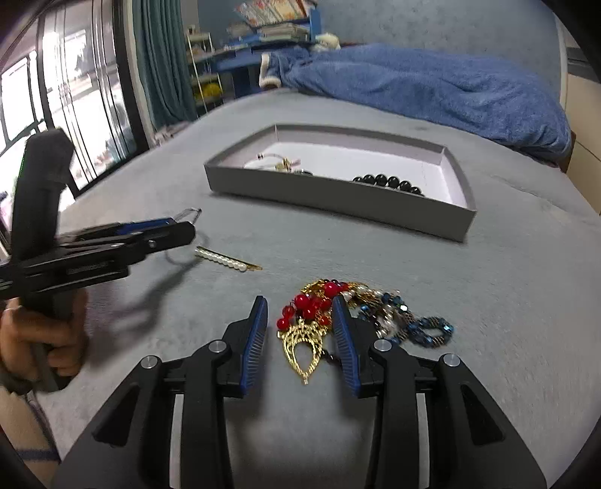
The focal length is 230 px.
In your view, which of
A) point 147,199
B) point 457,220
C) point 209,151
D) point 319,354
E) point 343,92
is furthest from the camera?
point 343,92

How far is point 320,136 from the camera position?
350mm

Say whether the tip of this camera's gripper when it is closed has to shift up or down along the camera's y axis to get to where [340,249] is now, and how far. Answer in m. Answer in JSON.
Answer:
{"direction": "up", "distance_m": 0.034}

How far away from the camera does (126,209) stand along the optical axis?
0.27m

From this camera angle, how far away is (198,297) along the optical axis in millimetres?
156

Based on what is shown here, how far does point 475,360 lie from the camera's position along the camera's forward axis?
101mm

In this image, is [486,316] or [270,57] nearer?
[486,316]

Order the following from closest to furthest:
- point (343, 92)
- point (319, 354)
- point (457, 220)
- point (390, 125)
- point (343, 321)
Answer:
1. point (343, 321)
2. point (319, 354)
3. point (457, 220)
4. point (390, 125)
5. point (343, 92)

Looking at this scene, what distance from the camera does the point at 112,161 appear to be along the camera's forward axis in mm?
1518

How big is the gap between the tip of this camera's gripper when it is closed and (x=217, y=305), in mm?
61

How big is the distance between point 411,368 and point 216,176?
254 millimetres

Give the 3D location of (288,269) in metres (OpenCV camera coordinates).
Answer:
(-0.007, 0.017, 0.172)

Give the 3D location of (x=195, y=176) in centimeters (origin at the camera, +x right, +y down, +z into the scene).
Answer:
(-15.5, -10.7, 31.6)

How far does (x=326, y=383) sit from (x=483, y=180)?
0.38 meters

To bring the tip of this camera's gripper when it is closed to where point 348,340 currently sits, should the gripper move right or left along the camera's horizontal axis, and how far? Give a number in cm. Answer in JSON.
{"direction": "right", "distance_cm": 1.8}

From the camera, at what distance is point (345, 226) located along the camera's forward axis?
20.4 cm

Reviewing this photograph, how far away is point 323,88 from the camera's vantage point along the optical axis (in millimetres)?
799

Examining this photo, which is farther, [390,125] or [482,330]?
[390,125]

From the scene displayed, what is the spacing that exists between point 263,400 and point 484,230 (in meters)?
0.26

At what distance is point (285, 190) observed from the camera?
22.3 cm

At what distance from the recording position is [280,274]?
169mm

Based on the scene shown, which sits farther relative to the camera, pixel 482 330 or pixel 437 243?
pixel 437 243

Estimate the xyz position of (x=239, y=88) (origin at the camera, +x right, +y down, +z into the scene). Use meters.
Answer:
(-0.480, -1.298, 1.532)

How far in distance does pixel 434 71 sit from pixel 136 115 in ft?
7.22

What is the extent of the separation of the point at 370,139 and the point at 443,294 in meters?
0.27

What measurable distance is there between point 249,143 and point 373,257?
0.25m

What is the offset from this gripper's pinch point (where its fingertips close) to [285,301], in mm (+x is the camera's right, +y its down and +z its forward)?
(-9, 0, 22)
